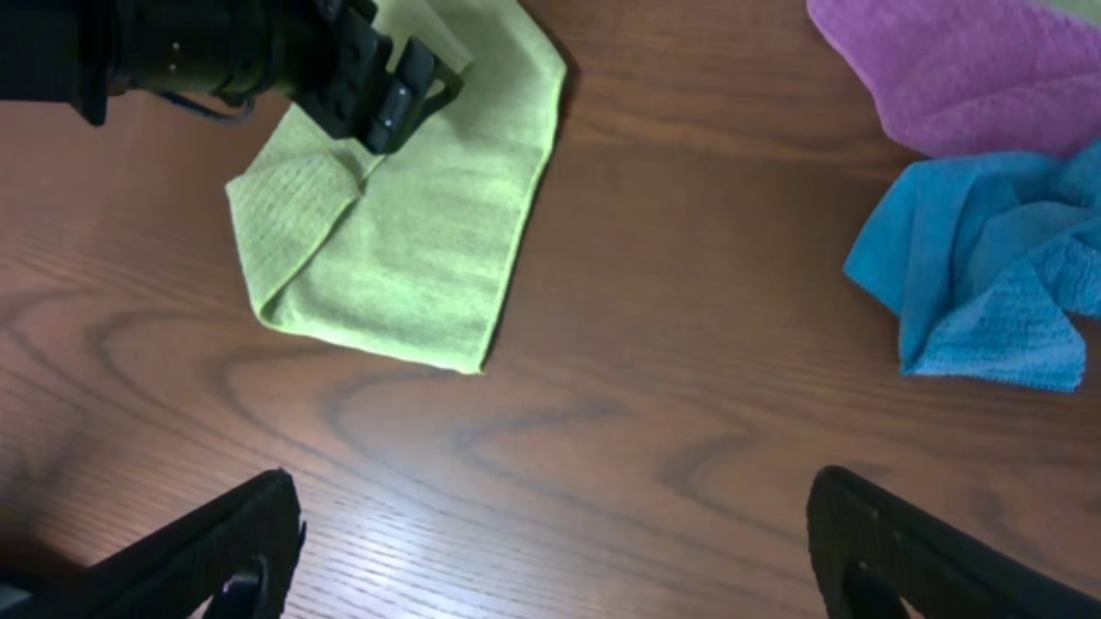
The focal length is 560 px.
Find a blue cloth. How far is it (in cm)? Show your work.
Pixel: (976, 257)
Endpoints: (972, 157), (972, 375)
Apparent span = 375 - 157 = 218 px
Actual span ~ 12.0 cm
Distance from the camera = focal length * actual span / apparent span = 560 * 12.0 / 218 = 30.8 cm
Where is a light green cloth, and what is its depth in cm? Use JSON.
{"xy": [381, 238], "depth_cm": 40.5}
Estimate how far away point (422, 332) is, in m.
0.382
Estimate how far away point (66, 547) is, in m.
0.398
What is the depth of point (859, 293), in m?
0.346
